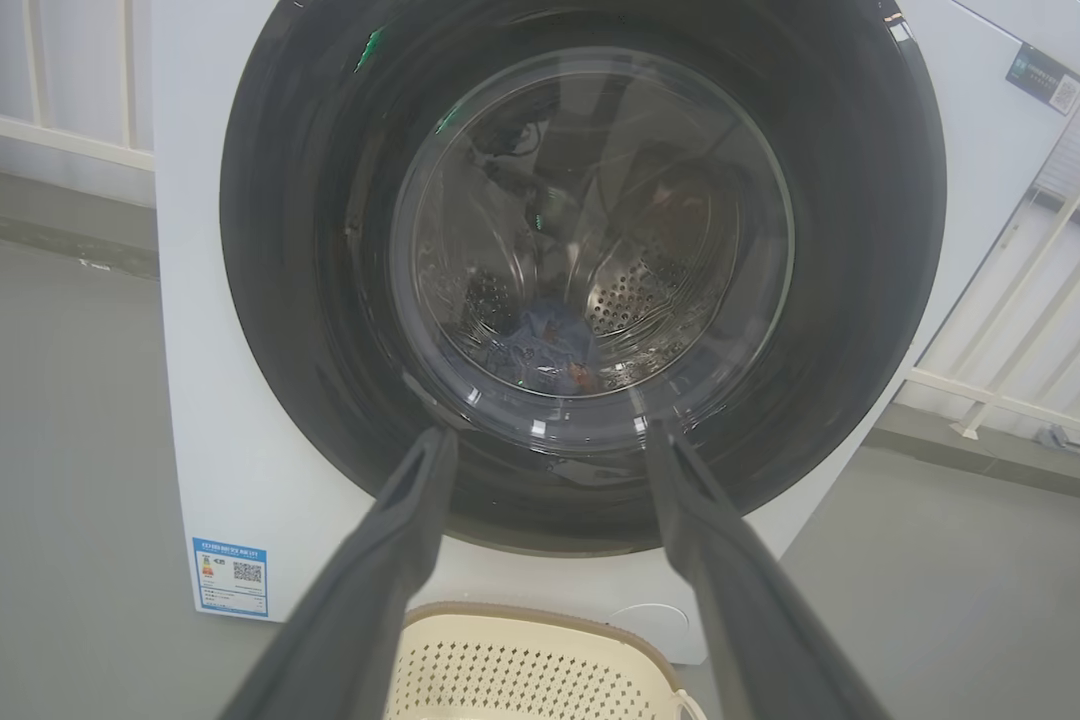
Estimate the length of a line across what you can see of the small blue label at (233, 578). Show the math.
Physical size ≈ 6.8 cm
Edges: (197, 574), (267, 583)
Size in pixels = sqrt((267 - 197)^2 + (583 - 574)^2) = 71 px
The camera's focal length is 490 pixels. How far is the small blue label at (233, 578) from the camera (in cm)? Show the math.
Depth = focal length * physical size / size in pixels = 490 * 6.8 / 71 = 46.9 cm
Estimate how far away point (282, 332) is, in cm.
31.6
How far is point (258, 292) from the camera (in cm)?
29.9
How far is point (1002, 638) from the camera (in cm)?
79.4
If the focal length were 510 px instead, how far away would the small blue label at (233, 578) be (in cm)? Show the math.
Depth = focal length * physical size / size in pixels = 510 * 6.8 / 71 = 48.8 cm
